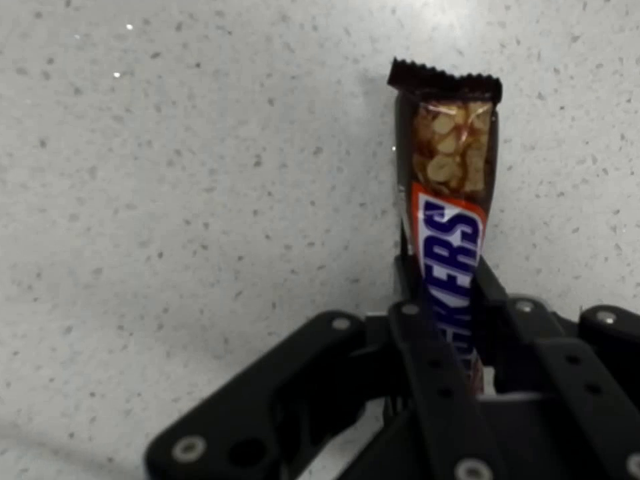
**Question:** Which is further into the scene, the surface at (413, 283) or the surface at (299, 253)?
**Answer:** the surface at (299, 253)

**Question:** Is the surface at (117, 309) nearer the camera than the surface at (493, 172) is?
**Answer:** nope

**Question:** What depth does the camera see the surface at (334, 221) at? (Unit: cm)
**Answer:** 17.3 cm

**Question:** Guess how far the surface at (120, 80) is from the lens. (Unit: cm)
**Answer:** 15.3 cm

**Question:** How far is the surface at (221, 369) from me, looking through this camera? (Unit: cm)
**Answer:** 18.6 cm

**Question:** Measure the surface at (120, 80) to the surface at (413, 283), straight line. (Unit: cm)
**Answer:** 10.9 cm

